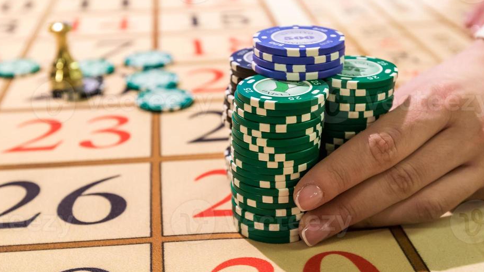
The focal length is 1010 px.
<question>Which is farther away in this picture, the green casino chip @ <281, 92> or the gold dolly marker @ <69, 69>?</question>
<answer>the gold dolly marker</answer>
<question>Which object has the greater depth, the blue casino chip @ <299, 41> or the spot at <91, 154>?</question>
<answer>the spot at <91, 154></answer>
<question>Quick one: the spot at <58, 185> or the spot at <302, 100>, which is farther out from the camera?</question>
<answer>the spot at <58, 185></answer>
<question>How far is the spot at <384, 191> from where the picture was taken?</question>
<answer>45.1 cm</answer>
<question>Kindly provide the distance between the spot at <91, 154> and the blue casino chip @ <299, 41>.</question>
<answer>15.0 cm</answer>
